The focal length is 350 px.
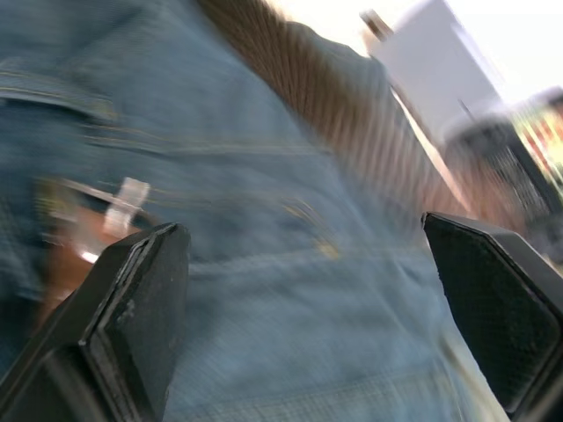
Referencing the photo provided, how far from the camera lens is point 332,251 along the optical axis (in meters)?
0.229

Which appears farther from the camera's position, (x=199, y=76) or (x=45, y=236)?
(x=199, y=76)

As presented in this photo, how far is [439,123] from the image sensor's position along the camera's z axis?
0.554 m

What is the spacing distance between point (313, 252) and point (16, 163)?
15.4 cm

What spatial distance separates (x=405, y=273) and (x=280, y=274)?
5.28 inches

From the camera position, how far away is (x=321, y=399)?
175 mm

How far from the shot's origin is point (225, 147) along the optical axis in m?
0.215

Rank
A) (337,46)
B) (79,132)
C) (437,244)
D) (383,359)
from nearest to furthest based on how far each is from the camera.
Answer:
1. (437,244)
2. (79,132)
3. (383,359)
4. (337,46)

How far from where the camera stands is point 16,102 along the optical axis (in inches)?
5.09

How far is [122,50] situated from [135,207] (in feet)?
0.321

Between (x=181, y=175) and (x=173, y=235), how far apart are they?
0.093 m

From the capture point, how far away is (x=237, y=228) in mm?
184

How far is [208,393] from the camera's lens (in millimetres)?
138

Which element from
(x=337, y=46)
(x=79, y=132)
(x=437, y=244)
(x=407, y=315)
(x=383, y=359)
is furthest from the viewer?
(x=337, y=46)

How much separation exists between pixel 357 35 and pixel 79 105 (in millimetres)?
521

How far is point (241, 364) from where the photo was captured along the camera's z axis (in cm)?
15.3

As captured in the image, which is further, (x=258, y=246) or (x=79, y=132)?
(x=258, y=246)

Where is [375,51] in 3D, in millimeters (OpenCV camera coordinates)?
(159, -264, 572)

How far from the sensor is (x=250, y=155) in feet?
0.745

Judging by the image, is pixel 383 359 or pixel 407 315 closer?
pixel 383 359

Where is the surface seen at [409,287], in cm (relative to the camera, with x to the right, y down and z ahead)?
(10.3, 6.2, 27.3)

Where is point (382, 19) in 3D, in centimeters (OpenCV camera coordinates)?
(16.4, -30.3, 54.5)

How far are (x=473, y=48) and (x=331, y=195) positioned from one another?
42.0 centimetres
